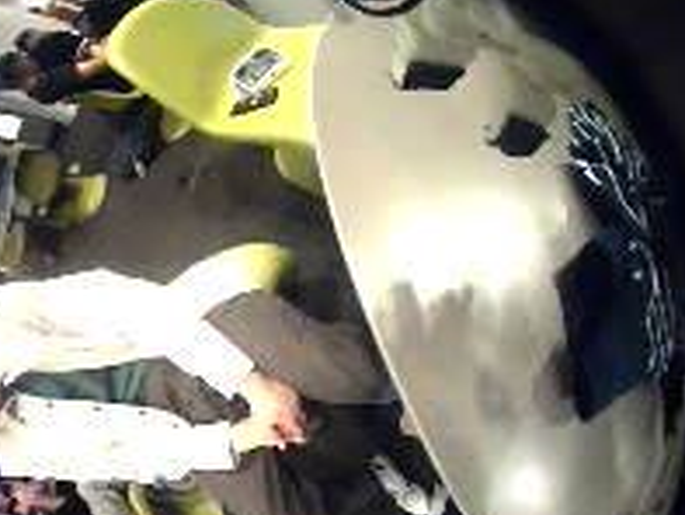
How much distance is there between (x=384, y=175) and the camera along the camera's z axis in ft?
0.793

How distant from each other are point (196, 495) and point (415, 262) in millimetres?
1395

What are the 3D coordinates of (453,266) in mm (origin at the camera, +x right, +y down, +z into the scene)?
(85, 2, 210)

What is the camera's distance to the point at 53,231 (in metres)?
1.882

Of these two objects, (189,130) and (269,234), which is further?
(189,130)

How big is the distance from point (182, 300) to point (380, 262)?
0.407m

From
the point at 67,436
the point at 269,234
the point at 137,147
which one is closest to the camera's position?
the point at 67,436

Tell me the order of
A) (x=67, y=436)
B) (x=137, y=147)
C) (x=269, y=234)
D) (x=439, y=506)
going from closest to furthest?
(x=67, y=436)
(x=439, y=506)
(x=269, y=234)
(x=137, y=147)

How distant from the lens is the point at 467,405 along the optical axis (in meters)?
0.178

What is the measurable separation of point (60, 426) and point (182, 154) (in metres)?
1.700

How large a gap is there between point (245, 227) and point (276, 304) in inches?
33.15

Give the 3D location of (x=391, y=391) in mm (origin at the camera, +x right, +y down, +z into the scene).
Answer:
(104, 235, 462)

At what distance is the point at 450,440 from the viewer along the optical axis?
0.172 m

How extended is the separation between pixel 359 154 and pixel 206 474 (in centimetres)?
58.7

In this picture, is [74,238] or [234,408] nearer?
[234,408]

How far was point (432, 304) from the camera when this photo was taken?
206mm

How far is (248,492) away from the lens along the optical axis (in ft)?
1.094

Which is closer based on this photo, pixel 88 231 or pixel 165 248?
pixel 165 248

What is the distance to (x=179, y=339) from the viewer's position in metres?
0.390

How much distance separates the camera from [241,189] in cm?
130.2

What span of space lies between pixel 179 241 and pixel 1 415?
4.248 feet

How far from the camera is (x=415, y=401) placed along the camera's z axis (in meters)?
0.187

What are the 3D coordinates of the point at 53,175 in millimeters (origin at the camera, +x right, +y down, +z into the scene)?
(-2040, -939, 1298)
